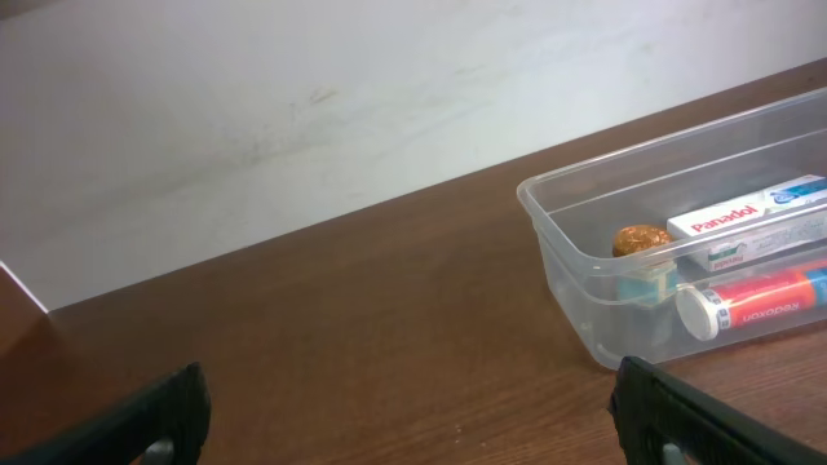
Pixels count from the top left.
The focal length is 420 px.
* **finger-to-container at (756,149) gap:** 39 centimeters.
